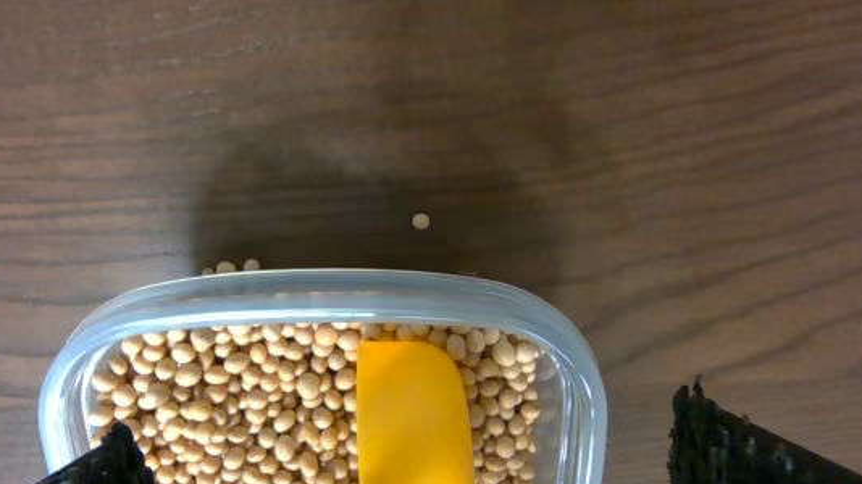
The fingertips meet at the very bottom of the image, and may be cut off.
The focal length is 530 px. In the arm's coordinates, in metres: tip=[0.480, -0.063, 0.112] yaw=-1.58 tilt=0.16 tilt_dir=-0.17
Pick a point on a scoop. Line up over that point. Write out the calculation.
Scoop: pixel (412, 402)
Going straight down, the gripper lands at: (385, 328)
Offset right in the picture ~ 0.008 m
Offset up in the picture ~ -0.015 m
Picture right, in the arm's axes = (cos(yaw), sin(yaw)) = (cos(-1.58), sin(-1.58)) = (-0.009, -1.000)
Picture up, in the arm's axes = (-sin(yaw), cos(yaw)) = (1.000, -0.009)
Move = offset right * picture right + offset up * picture up = 0.008 * (-0.009, -1.000) + (-0.015) * (1.000, -0.009) = (-0.015, -0.008) m
New position = tip + move = (0.480, -0.063) + (-0.015, -0.008) = (0.465, -0.071) m
Distance to move = sqrt((-0.015)**2 + (-0.008)**2) = 0.017 m
Lined up before the move (within 0.02 m)? 0.017 < 0.02, so yes
